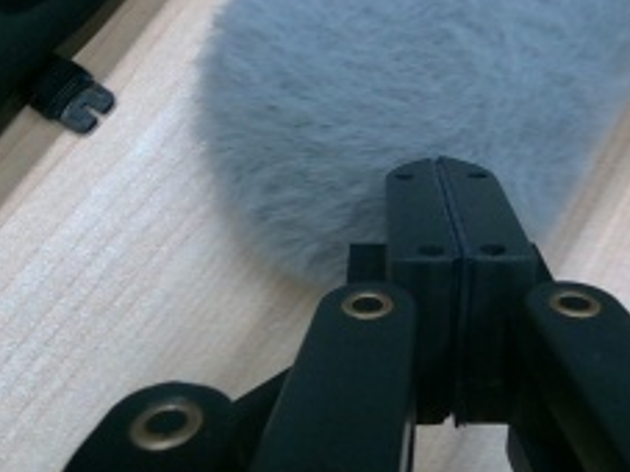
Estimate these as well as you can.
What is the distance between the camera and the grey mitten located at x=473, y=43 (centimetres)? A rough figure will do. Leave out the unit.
13
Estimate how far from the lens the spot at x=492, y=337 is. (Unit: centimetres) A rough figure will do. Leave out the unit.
8
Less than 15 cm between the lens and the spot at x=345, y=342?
yes
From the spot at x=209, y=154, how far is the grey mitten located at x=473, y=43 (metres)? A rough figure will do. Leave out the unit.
0.06
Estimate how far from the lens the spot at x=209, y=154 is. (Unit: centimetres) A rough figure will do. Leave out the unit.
13
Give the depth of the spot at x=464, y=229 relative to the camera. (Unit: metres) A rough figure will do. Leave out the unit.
0.09
